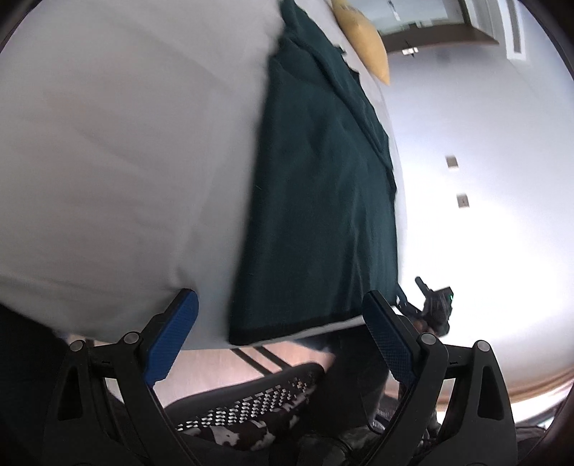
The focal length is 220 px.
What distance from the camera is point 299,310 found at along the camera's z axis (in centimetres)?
18.3

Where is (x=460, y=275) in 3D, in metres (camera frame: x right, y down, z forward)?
(1.368, 0.335, 1.290)

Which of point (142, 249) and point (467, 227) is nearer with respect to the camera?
point (142, 249)

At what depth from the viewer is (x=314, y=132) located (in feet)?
0.78

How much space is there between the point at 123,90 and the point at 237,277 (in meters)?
0.14

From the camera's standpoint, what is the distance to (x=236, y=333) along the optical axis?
0.14 meters

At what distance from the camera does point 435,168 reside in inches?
59.58

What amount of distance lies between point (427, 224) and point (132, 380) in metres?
1.93

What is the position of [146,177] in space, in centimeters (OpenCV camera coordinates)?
(-7.2, -2.9, 10.1)

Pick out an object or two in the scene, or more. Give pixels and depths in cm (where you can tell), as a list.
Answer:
- dark green knitted garment [323,200]: 23.1 cm
- black mesh chair [258,401]
- white bed [125,161]: 9.1 cm

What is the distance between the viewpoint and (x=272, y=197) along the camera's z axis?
17.2 centimetres

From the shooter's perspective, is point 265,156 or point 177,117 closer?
point 177,117

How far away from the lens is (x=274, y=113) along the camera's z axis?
0.18 metres

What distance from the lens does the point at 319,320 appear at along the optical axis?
8.07 inches

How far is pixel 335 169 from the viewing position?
266 mm

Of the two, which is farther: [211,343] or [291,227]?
[291,227]

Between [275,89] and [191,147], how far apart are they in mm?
128

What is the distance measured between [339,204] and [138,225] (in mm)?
216
